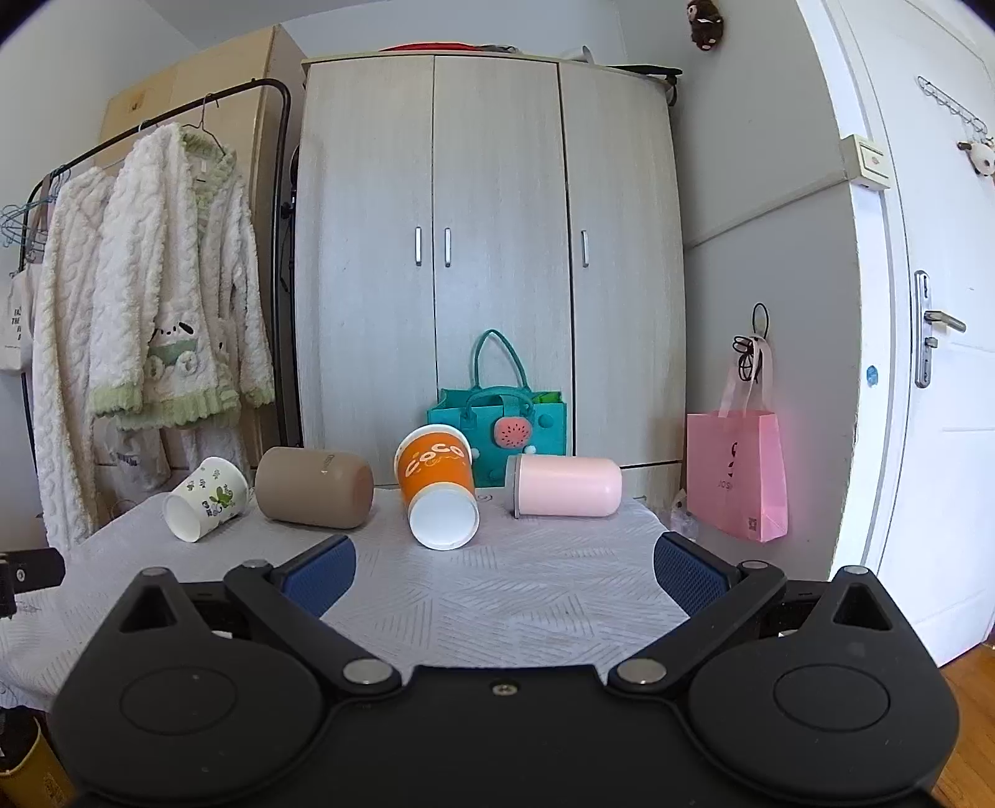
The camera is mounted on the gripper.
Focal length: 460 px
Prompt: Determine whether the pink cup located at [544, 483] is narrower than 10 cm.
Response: yes

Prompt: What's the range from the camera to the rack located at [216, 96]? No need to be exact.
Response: 75 cm

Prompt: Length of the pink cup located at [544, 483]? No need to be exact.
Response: 12 cm

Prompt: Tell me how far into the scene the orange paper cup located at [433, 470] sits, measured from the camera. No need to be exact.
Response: 42 cm

